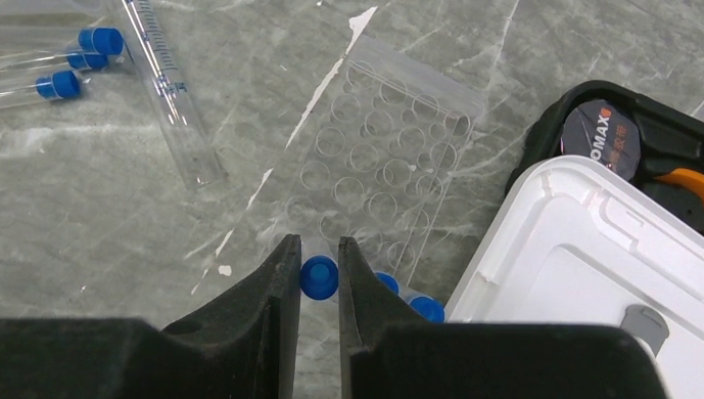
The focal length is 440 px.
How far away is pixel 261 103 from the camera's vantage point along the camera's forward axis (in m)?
0.248

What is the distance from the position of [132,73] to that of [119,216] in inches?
3.07

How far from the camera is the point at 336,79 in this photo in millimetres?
257

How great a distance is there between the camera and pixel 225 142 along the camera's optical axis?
244mm

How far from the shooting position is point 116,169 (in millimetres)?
232

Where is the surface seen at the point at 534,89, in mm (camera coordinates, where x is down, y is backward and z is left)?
(-70, -283, -116)

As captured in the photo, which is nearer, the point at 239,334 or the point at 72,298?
the point at 239,334

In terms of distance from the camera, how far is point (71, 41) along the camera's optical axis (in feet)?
0.746

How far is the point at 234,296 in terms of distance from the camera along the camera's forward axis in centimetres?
9.2

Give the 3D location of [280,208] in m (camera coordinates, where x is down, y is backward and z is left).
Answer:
(0.005, -0.249, 0.040)

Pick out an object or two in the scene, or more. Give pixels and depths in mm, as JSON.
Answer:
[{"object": "blue cap", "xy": [319, 278], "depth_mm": 138}, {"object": "bench", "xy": [529, 39], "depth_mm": 283}, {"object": "round black-and-red disc", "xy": [604, 130], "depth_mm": 258}, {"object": "black case", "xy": [677, 136], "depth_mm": 268}, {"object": "tube caps", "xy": [105, 41], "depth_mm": 206}, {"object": "perforated rack", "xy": [376, 167], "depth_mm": 260}]

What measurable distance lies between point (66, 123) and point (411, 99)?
19.1 centimetres

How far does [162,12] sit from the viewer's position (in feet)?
0.790

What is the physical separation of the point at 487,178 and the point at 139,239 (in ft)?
0.670

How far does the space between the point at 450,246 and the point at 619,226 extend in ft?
0.295

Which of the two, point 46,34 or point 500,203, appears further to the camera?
point 500,203

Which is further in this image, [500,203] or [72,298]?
[500,203]

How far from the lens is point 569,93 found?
0.824 ft
